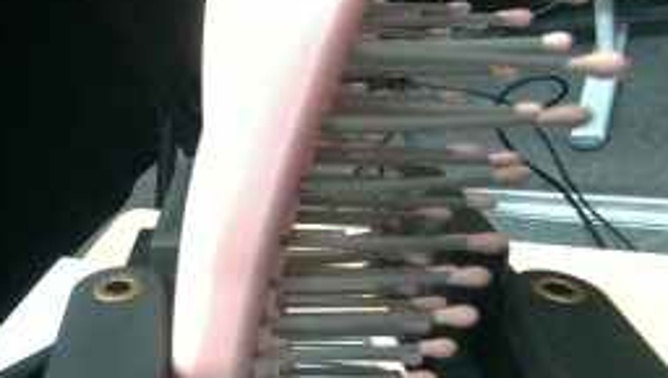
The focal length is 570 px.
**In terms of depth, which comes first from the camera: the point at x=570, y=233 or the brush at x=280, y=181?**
The brush at x=280, y=181

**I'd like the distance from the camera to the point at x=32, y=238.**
122.4 cm

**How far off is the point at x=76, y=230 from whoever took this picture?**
134.6 cm

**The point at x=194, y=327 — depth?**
6.0 cm

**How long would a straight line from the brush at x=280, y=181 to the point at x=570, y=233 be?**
125.6 cm

